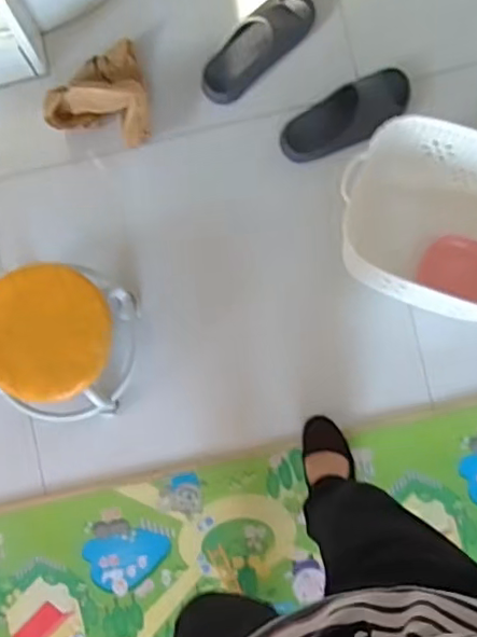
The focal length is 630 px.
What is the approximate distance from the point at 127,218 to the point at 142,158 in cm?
12.2

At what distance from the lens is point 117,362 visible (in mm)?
1223

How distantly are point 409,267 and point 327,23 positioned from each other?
51.2 cm

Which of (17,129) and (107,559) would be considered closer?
(107,559)

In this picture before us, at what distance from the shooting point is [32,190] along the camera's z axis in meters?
1.354

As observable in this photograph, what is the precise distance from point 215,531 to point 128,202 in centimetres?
69.6

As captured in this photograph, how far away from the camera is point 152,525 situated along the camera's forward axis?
3.939ft

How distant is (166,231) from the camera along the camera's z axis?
1.312 m

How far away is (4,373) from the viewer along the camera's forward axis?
1.072 meters

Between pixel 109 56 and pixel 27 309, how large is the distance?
58.1 cm

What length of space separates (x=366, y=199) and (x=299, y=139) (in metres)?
0.186

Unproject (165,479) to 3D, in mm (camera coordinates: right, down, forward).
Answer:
(-145, 319, 1215)

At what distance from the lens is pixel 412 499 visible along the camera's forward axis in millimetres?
1203

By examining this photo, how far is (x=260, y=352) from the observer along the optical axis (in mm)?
1247

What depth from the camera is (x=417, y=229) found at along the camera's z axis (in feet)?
4.135

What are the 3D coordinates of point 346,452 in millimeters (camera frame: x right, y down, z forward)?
(208, 260, 1203)

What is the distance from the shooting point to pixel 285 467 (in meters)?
1.216

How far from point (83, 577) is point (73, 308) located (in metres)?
0.541

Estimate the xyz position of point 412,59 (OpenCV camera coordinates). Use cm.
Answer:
(35.5, -51.9, 140.5)

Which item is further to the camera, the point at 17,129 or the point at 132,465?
the point at 17,129
